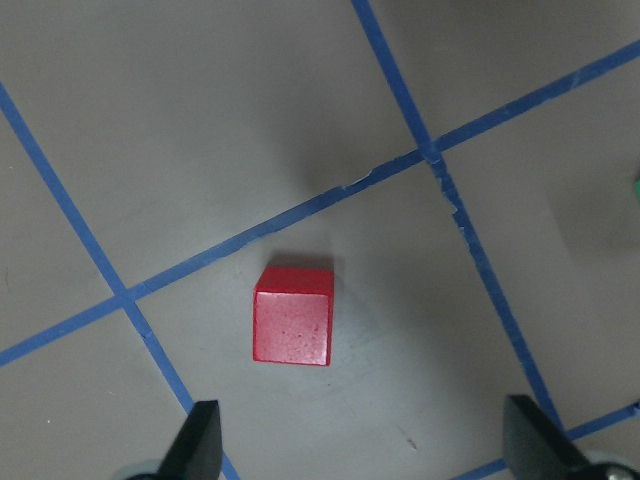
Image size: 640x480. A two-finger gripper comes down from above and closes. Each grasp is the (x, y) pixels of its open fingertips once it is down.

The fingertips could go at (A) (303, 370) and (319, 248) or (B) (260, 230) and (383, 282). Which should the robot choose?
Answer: A

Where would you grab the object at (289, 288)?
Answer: [[243, 308], [348, 313]]

